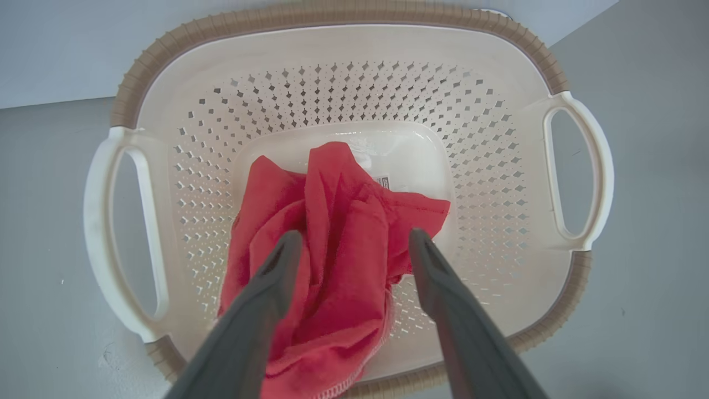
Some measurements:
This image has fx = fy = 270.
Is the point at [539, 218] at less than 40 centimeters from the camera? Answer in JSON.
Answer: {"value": true}
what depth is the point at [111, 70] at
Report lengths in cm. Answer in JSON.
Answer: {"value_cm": 16.0}
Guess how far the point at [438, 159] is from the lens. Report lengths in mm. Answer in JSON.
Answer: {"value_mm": 249}
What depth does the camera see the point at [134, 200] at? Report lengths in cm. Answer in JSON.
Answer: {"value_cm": 21.7}
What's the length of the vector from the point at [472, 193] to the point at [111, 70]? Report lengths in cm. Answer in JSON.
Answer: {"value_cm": 26.8}
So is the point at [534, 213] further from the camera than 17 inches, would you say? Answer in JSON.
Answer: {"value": false}
